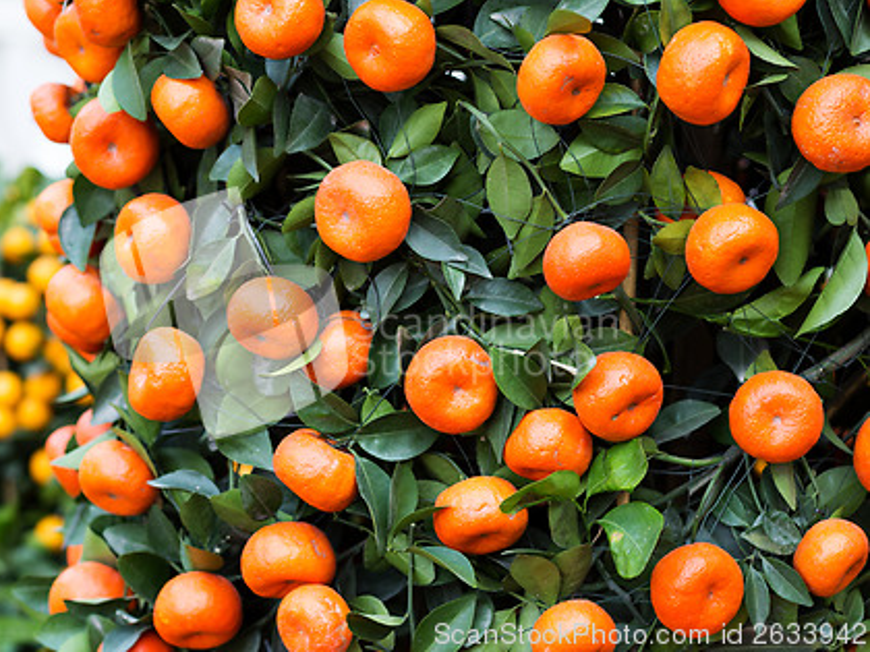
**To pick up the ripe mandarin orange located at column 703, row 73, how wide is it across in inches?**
1.9 inches.

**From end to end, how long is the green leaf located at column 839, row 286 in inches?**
2.1 inches.

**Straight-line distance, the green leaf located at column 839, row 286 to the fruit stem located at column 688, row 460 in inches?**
4.5 inches.

